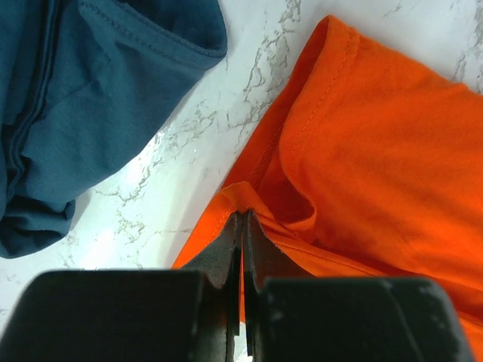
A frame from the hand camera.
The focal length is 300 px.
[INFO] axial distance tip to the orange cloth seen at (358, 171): 1.4 in
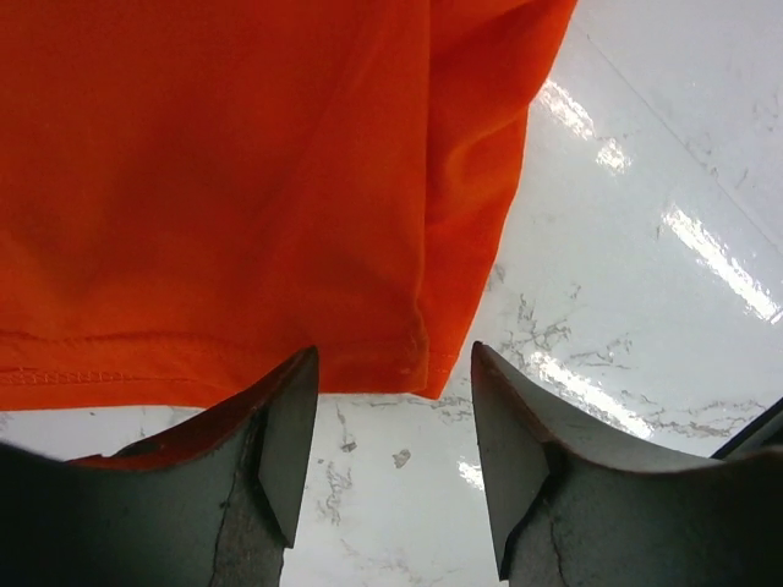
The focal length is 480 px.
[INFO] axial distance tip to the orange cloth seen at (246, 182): 1.4 in
